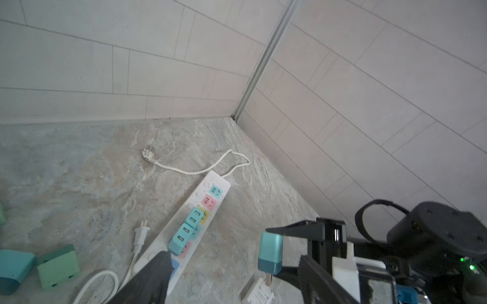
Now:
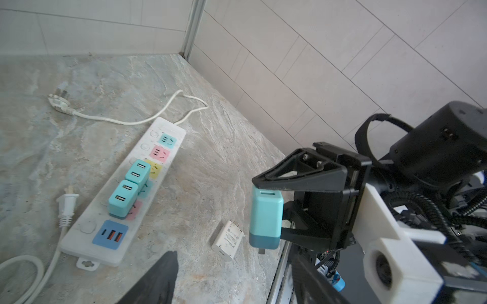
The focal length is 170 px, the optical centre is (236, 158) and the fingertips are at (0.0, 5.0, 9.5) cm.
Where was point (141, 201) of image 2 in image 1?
[191, 242]
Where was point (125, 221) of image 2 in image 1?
[178, 258]
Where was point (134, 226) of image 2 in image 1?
[183, 264]
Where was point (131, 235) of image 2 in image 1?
[180, 272]
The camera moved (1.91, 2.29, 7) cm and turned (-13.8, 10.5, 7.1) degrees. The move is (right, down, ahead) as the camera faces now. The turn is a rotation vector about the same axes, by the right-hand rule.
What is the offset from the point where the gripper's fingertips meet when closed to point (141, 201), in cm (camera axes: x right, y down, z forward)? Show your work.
Same point in image 1: (191, 242)
Lens distortion: small, but non-square pixels can throw off triangulation
Depth: about 29.6 cm
Right of the camera: about -16.5 cm
Down from the camera: about 6.8 cm
Offset = (right, down, depth) - fingertips = (-16.5, 6.8, 29.6) - (0.0, 5.0, 9.5) = (-16.5, 1.8, 20.1) cm
Would closing now pinch that exact spot? no
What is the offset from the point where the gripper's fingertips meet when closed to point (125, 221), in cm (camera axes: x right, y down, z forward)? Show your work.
Same point in image 1: (178, 258)
Lens distortion: small, but non-square pixels can throw off triangulation
Depth: about 27.0 cm
Right of the camera: about -17.6 cm
Down from the camera: about 9.2 cm
Offset = (right, down, depth) - fingertips = (-17.6, 9.2, 27.0) - (0.0, 5.0, 9.5) = (-17.6, 4.2, 17.5) cm
Would closing now pinch that exact spot? no
